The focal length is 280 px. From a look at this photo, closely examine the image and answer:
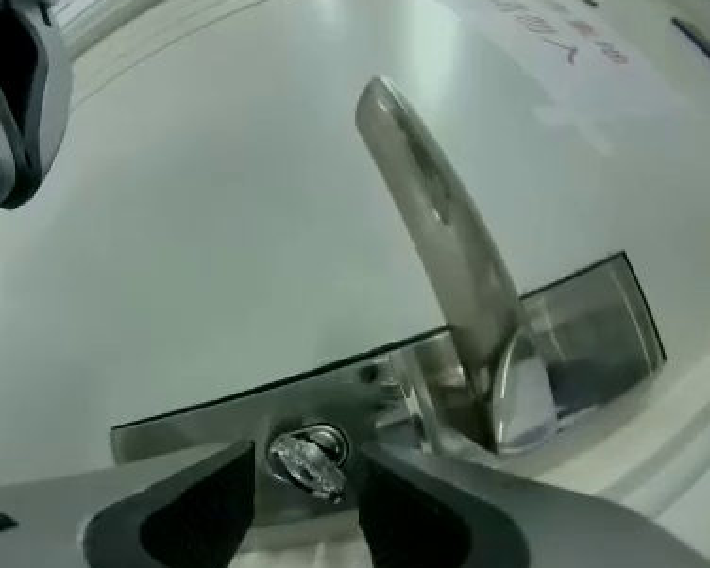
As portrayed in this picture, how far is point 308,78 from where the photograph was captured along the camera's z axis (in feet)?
0.681

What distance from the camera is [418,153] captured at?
0.308 ft

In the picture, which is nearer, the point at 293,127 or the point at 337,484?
the point at 337,484

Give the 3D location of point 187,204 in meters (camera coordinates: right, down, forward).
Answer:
(-0.116, -0.059, 0.178)

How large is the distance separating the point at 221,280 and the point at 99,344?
0.358ft

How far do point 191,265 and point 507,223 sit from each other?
0.192 metres

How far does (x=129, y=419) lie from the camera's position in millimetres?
133

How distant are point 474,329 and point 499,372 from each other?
0.046 feet

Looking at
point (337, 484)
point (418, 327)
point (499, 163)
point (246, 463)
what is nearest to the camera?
point (246, 463)

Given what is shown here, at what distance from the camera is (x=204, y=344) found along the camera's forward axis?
0.482 feet

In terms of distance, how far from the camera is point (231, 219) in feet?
0.560

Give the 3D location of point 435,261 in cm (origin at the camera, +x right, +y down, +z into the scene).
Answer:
(2.6, -0.7, 9.2)

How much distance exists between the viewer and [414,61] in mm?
206

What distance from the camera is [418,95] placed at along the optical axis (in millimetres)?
193

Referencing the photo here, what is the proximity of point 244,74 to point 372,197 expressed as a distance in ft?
0.605

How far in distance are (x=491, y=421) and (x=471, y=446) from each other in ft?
0.190

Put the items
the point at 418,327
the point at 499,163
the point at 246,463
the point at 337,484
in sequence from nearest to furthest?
the point at 246,463 → the point at 337,484 → the point at 418,327 → the point at 499,163

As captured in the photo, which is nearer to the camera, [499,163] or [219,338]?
[219,338]

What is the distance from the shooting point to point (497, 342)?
75 millimetres

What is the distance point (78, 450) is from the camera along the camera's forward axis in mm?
125

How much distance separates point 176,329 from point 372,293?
0.391 feet

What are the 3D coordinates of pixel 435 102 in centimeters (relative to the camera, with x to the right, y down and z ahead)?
(6.1, -13.0, 19.0)

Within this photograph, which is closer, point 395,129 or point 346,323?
point 395,129
